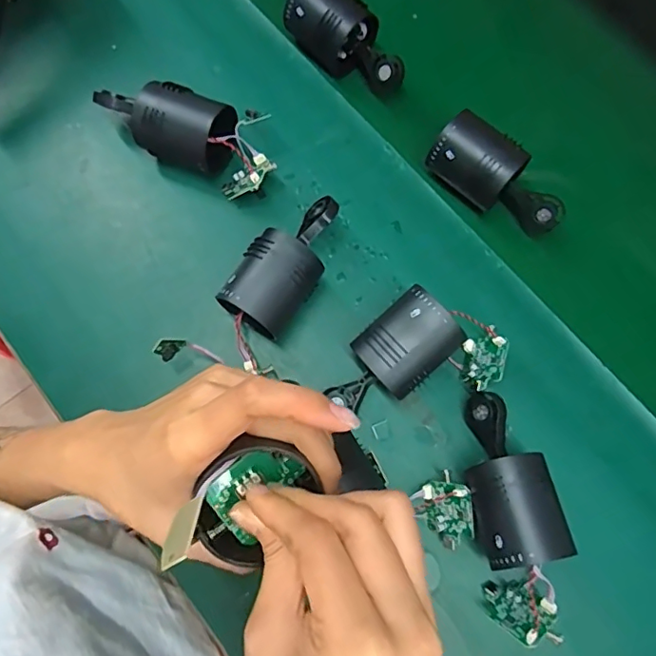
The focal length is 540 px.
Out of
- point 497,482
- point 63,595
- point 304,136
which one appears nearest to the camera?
point 63,595

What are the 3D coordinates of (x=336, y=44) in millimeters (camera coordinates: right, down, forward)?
(7, -239, 452)

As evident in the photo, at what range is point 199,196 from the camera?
44.7cm

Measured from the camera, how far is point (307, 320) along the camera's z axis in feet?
1.391

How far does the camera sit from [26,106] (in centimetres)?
47.9

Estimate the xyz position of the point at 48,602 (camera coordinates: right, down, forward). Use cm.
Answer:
(-13.2, 13.0, 25.3)

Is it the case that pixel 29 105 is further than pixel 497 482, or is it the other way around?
pixel 29 105

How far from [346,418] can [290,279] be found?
19.0cm

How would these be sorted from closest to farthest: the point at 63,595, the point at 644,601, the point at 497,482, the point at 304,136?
the point at 63,595, the point at 497,482, the point at 644,601, the point at 304,136

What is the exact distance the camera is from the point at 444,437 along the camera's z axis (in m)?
0.404

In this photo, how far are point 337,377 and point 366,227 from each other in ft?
0.423

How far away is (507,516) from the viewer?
336 millimetres

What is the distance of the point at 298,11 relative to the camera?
45.8 centimetres

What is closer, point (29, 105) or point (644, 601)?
point (644, 601)

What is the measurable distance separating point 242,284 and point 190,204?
0.114m

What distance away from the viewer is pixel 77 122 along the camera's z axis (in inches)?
18.40

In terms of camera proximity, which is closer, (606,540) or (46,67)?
(606,540)

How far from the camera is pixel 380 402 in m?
0.406

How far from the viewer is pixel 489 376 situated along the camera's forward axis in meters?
0.393

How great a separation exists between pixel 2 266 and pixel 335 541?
1.238ft

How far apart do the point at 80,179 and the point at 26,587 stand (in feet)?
1.082

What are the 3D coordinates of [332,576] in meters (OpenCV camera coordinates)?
(0.001, 0.083, 0.179)

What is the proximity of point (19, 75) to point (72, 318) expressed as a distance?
0.805ft
